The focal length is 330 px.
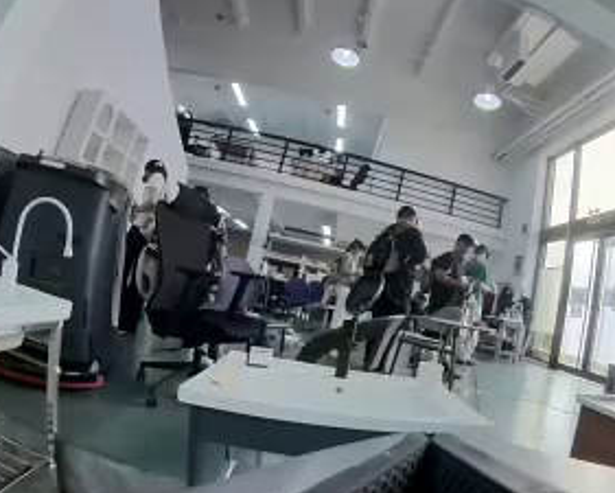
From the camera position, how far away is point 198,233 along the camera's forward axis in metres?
2.154

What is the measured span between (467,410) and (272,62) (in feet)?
25.826

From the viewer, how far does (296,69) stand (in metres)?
7.079

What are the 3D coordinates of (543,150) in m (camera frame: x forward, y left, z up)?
(5.670, -4.782, 2.190)

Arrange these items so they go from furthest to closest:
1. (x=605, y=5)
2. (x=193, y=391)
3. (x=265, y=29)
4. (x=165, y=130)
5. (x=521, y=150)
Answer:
(x=265, y=29), (x=521, y=150), (x=165, y=130), (x=605, y=5), (x=193, y=391)

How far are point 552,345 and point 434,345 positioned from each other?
150.82 inches

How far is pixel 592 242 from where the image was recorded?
13.294 ft

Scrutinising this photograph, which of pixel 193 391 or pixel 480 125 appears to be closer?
pixel 193 391

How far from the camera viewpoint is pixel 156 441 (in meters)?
1.251

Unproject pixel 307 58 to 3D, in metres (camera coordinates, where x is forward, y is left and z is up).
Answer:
(7.019, 0.190, 4.090)

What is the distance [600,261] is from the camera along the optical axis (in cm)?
375.8

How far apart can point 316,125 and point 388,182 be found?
2.106m

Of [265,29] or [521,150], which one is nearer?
[521,150]

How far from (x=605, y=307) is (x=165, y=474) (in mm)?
5408

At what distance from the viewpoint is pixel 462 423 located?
62.4 cm

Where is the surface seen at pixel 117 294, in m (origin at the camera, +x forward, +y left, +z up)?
(1.925, 1.105, -0.254)

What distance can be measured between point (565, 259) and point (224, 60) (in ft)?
26.551

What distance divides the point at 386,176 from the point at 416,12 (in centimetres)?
336.6

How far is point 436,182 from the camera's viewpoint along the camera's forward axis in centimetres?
686.9

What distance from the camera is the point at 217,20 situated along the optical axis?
701.7 cm

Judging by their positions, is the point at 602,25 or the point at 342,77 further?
the point at 342,77

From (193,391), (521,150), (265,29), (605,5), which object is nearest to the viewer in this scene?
(193,391)

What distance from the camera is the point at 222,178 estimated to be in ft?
23.264
